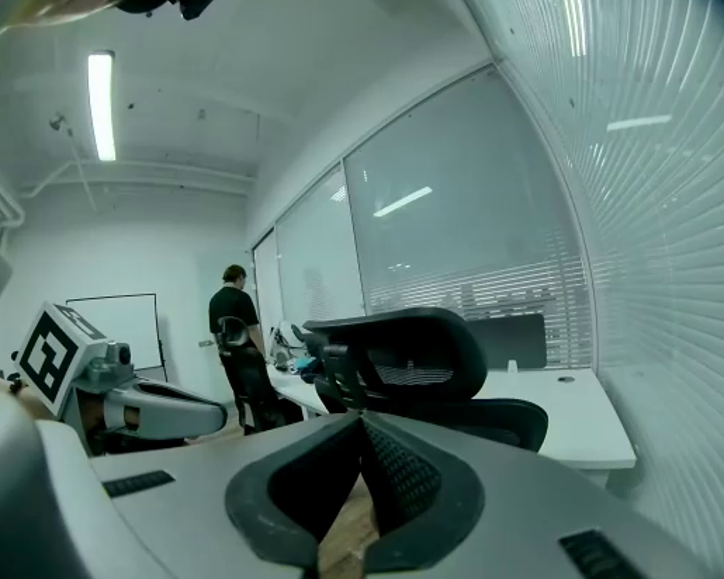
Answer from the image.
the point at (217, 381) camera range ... 2.51m.
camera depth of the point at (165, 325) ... 2.25m.
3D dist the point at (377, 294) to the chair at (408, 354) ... 1.10m.
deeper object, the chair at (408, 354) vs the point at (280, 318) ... The point at (280, 318).
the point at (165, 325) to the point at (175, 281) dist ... 0.63m.
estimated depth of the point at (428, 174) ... 1.13m.
